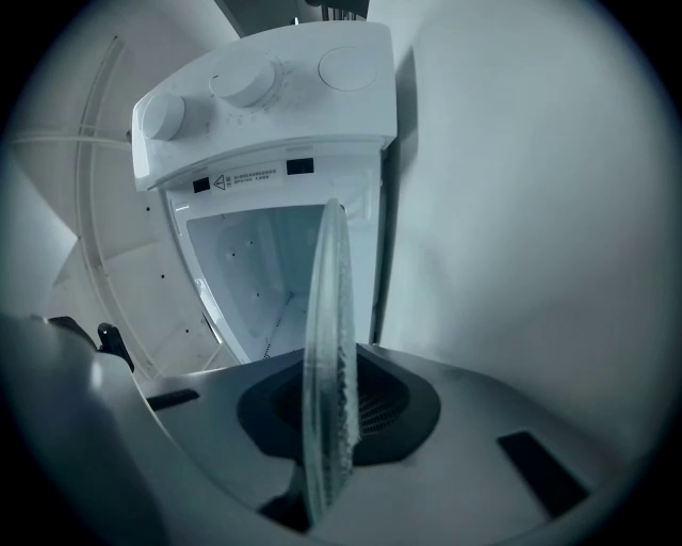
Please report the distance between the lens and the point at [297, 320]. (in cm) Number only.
41.5
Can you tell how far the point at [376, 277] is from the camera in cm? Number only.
16.9
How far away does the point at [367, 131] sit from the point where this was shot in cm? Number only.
7.8
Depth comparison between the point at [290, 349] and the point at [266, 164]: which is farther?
point at [290, 349]
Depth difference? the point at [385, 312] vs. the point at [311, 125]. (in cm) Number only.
12.6
